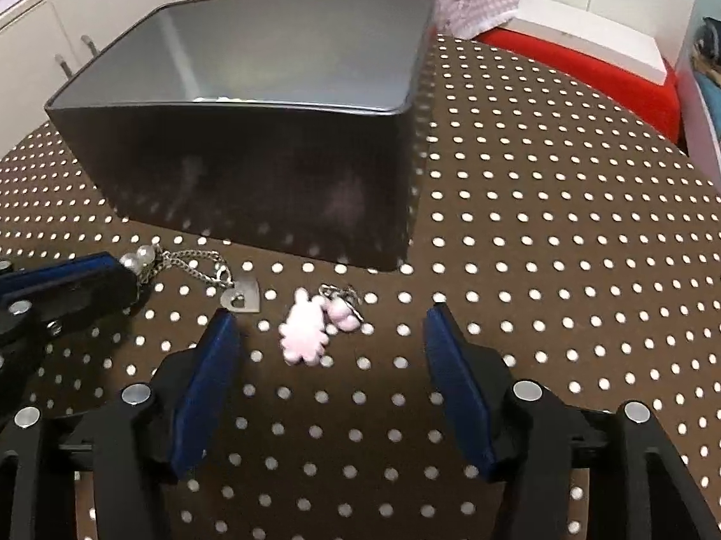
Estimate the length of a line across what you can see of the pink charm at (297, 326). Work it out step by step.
Real span ≈ 1.5 cm
Opposite edges: (278, 329), (324, 324)
Span in the image = sqrt((324 - 278)^2 + (329 - 324)^2) = 46 px
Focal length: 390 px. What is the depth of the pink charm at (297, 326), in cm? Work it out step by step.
Depth = focal length * real span / span in the image = 390 * 1.5 / 46 = 12.7 cm
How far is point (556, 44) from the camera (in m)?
0.915
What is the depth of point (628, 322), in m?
0.111
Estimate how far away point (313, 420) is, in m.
0.110
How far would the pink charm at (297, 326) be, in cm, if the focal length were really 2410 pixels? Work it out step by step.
Depth = focal length * real span / span in the image = 2410 * 1.5 / 46 = 78.6 cm
